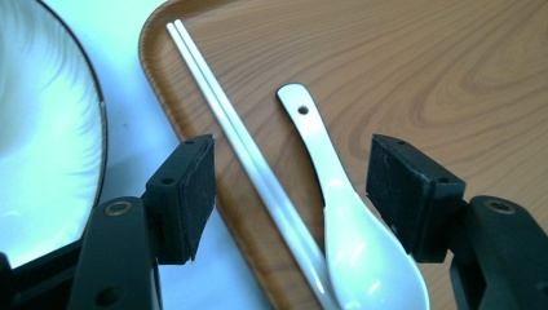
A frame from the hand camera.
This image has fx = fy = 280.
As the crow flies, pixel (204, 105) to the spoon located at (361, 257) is 111 mm.
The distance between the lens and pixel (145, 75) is 139 mm.
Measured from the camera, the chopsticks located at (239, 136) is 147 mm away.
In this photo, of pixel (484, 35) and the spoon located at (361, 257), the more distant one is pixel (484, 35).
